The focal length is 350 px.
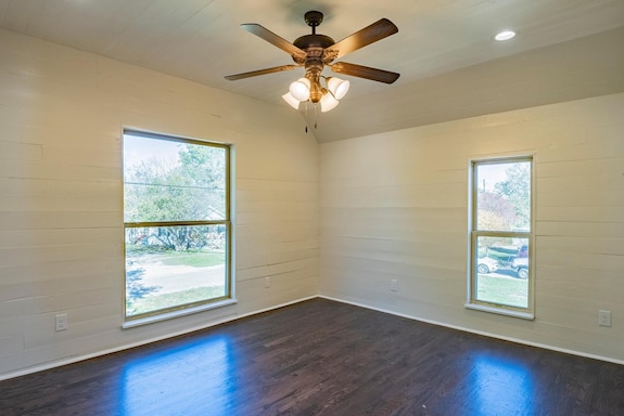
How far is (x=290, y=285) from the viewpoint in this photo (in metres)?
4.78

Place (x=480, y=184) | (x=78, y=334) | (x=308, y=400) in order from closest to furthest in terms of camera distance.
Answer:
(x=308, y=400)
(x=78, y=334)
(x=480, y=184)

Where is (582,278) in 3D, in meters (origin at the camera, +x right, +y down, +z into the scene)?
(2.40, 0.63, 3.17)

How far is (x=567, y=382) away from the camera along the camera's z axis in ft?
8.73

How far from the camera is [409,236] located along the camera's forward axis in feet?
14.0

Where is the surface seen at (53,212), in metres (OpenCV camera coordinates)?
(-2.08, 0.04, 2.82)

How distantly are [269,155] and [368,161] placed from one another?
1.29 metres

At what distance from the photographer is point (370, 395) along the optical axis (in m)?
2.47

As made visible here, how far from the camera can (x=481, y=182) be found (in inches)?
151

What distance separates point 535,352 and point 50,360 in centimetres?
416

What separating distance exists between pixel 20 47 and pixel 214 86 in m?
1.63

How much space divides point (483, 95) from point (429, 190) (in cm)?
113

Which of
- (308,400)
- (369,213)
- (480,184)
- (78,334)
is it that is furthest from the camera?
(369,213)

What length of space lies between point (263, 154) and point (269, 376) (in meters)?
2.62

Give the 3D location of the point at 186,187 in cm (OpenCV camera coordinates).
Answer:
(-134, -21, 376)

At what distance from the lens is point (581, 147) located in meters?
3.17

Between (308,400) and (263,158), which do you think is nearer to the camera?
(308,400)

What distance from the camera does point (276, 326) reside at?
3852mm

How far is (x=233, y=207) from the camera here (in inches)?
161

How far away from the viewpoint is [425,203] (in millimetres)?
4143

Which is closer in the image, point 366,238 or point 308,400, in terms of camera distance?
point 308,400

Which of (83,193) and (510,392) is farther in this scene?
(83,193)

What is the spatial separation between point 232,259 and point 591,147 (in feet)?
12.1
